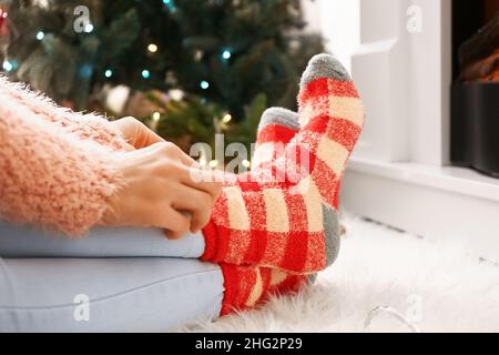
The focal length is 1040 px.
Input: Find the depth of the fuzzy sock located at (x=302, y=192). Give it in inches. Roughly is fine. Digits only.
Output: 47
